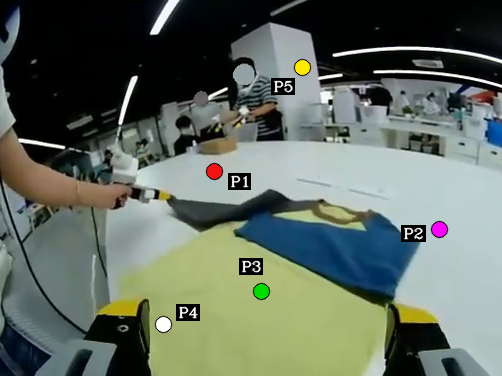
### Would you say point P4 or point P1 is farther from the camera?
point P1

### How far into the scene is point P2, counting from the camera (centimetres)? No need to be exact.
approx. 25 centimetres

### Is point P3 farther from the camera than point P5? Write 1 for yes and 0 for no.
0

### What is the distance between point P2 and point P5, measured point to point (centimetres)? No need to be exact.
approx. 350 centimetres

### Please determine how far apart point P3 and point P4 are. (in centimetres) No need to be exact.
approx. 14 centimetres

